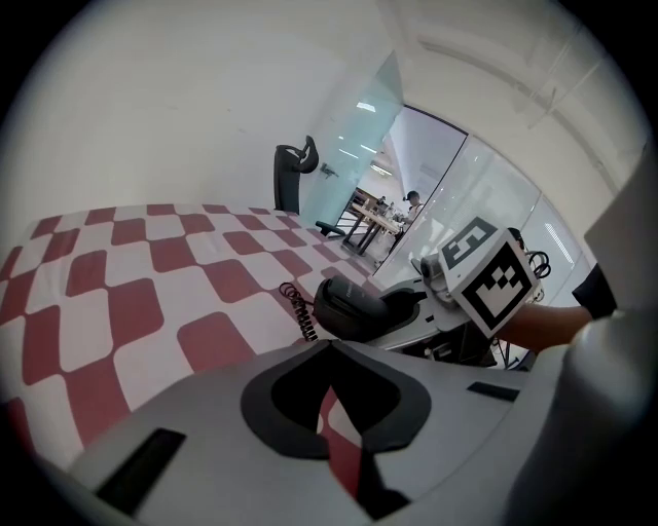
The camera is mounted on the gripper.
What depth does the camera see the point at [198, 285] at?
=> Roughly 17.3 centimeters.
How far from the camera would you say the point at [341, 191] is?
=> Approximately 172.0 centimeters.
what depth is the point at [321, 216] at
=> Maybe 171.9 centimeters.
Camera distance of the point at [452, 301]?
=> I'd say 11.1 centimeters.
Tell me which of the point at [208, 340] and the point at [247, 304] sits nearer to the lens.
=> The point at [208, 340] is closer to the camera.
How far back from the lens is the point at [448, 193]?
=> Roughly 142.4 centimeters.
